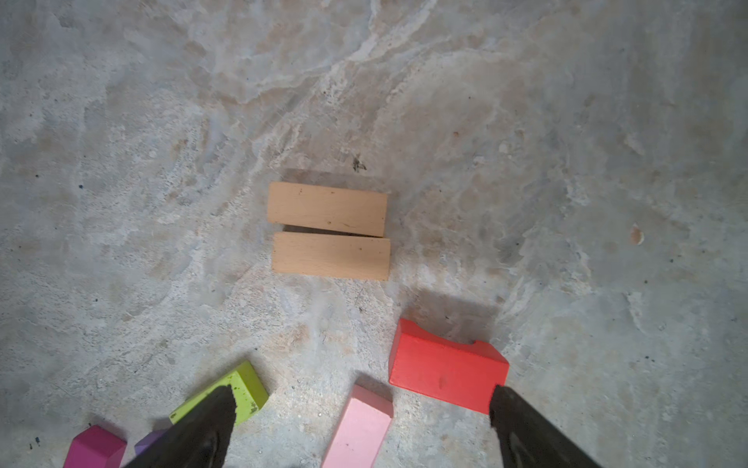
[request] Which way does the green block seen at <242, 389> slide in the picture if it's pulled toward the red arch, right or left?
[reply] Right.
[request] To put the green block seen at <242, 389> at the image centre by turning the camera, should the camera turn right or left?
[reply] Left.
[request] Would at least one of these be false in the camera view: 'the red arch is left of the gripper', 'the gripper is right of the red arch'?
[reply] Yes.
